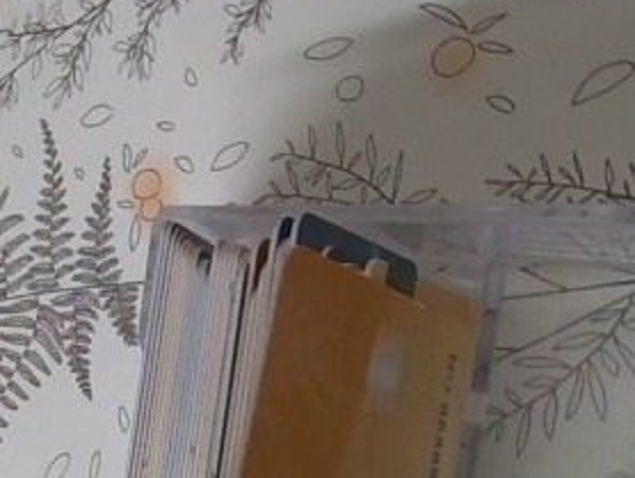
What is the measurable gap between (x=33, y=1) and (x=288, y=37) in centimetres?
8.8

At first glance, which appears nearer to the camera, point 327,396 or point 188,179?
point 327,396

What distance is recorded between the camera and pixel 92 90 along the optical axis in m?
0.23

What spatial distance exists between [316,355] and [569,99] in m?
0.10

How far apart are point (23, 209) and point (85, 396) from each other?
0.187 feet

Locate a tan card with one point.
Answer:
(332,451)

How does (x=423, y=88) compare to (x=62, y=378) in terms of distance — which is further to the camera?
(x=62, y=378)

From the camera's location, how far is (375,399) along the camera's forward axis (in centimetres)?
10.1

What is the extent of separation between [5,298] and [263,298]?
0.552ft

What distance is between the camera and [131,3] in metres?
0.23

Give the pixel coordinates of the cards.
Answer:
(195,408)

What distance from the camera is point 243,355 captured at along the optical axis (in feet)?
0.29

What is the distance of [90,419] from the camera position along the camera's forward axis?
216 mm

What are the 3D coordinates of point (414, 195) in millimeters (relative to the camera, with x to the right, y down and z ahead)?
(19, -8, 185)

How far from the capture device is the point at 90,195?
0.23 m

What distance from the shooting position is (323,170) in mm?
195

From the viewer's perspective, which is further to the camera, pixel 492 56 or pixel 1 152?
pixel 1 152

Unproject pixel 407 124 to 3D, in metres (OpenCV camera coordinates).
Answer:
(0.018, -0.023, 0.188)

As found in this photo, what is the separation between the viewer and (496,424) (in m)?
0.17
